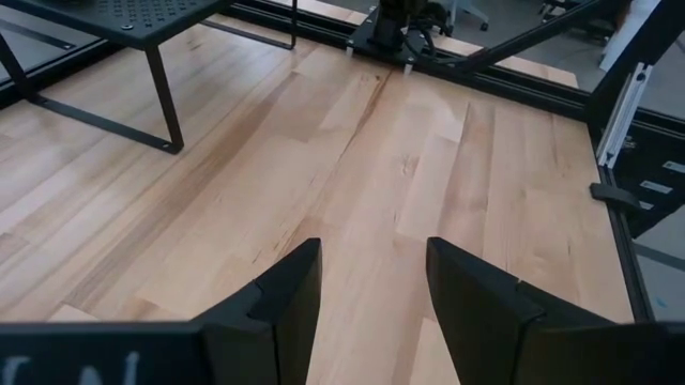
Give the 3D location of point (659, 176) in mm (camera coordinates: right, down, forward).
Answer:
(521, -31, 567)

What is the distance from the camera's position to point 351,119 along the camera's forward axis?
484 millimetres

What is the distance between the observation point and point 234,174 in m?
0.386

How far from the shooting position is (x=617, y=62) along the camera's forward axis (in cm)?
50.7

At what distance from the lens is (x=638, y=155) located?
558 mm

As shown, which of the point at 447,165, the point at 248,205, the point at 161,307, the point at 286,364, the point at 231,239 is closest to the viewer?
the point at 286,364

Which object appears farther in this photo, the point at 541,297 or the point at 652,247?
the point at 652,247

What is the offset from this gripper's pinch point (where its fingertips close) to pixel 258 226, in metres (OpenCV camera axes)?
(-0.096, 0.011, 0.234)

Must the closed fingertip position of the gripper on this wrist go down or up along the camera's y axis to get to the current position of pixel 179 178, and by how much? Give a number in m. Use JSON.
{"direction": "up", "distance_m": 0.038}

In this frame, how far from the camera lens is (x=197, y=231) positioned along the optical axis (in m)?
0.330

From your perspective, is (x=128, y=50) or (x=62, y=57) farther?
(x=128, y=50)

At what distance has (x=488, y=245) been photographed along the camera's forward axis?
1.205ft

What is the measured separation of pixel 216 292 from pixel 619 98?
594 mm

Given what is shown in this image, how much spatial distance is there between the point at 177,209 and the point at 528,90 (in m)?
0.562

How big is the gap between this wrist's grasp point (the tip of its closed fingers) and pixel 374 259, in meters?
0.232

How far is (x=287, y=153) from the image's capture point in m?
0.420

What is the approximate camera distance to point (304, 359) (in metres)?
0.083

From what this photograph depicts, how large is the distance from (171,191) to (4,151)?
0.609ft

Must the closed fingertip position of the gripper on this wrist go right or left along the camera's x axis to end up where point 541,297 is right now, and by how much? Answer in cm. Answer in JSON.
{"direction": "right", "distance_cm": 2.8}

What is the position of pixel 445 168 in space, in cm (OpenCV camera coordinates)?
(12.8, -3.5, 44.1)

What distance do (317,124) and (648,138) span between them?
51.9 cm

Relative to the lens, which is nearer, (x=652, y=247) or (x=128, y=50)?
(x=128, y=50)

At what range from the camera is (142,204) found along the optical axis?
13.45 inches

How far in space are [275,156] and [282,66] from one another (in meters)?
0.215

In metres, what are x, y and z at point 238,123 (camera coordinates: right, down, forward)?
(-0.138, -0.093, 0.445)

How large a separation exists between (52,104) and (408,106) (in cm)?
46.7

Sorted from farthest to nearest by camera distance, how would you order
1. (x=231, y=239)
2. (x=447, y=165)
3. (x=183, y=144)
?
(x=447, y=165)
(x=183, y=144)
(x=231, y=239)
